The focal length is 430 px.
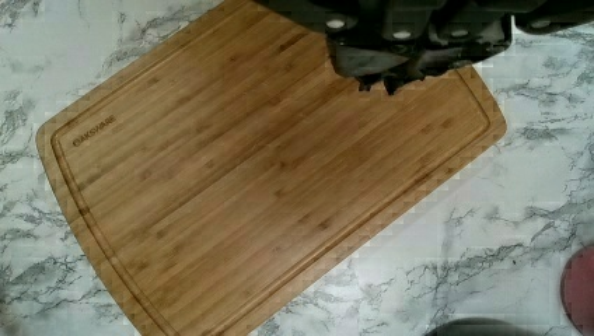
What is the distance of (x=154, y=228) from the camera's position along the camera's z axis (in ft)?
1.383

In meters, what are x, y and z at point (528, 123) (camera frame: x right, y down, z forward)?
(0.234, -0.041, 0.451)

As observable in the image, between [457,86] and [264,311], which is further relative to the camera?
[457,86]

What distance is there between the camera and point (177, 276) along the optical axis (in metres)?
0.411

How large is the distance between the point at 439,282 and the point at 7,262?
42.5cm

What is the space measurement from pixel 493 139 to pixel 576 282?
15.5 centimetres

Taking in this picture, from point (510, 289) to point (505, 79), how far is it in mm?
216

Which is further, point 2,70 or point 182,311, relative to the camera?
point 2,70

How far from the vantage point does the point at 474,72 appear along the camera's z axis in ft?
1.453

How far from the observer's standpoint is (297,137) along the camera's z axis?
0.436m

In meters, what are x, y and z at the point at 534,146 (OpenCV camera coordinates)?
(0.237, -0.018, 0.446)

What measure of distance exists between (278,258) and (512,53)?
0.329 m

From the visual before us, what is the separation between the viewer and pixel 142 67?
0.462 m

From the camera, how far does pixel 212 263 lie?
413 millimetres

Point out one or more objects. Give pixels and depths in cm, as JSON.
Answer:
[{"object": "bamboo cutting board", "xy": [266, 182], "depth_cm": 42.7}]

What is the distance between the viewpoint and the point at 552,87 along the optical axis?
459 mm

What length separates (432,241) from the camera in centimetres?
42.8

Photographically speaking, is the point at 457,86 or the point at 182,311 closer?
the point at 182,311
